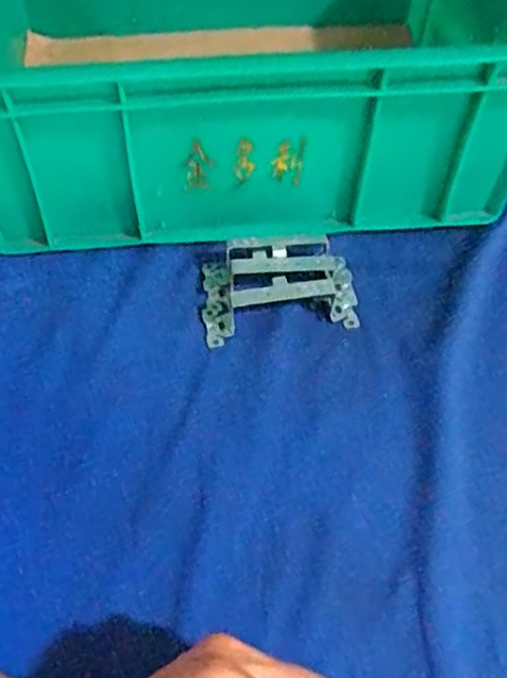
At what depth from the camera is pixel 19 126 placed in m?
0.415

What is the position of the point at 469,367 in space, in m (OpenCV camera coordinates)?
(0.142, 0.019, 0.453)

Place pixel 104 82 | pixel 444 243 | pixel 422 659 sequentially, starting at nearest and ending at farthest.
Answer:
pixel 422 659
pixel 104 82
pixel 444 243

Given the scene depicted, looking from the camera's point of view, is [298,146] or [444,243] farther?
[444,243]

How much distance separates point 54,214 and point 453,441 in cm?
31.6

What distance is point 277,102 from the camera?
1.428 ft

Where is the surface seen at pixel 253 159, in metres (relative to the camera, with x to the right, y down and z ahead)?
(0.000, -0.123, 0.470)

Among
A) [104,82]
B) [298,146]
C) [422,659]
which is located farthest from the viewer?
[298,146]

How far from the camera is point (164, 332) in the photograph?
46.3 cm

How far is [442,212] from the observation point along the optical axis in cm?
51.9

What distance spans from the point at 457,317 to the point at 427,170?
4.29 inches

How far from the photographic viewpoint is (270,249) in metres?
0.474

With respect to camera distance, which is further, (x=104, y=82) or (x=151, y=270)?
(x=151, y=270)

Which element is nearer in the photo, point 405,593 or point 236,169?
point 405,593

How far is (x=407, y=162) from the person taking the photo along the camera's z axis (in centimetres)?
49.0

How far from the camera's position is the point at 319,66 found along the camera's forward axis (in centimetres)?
41.9

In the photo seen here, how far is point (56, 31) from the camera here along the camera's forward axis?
64.5cm

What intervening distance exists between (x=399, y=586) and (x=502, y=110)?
0.310m

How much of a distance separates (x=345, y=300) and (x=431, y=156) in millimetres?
119

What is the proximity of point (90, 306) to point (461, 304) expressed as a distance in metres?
0.261

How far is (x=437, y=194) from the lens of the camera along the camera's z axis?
513 millimetres

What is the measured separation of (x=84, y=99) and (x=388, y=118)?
0.196 metres

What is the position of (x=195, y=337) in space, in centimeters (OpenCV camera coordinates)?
(-4.0, -0.1, 46.4)
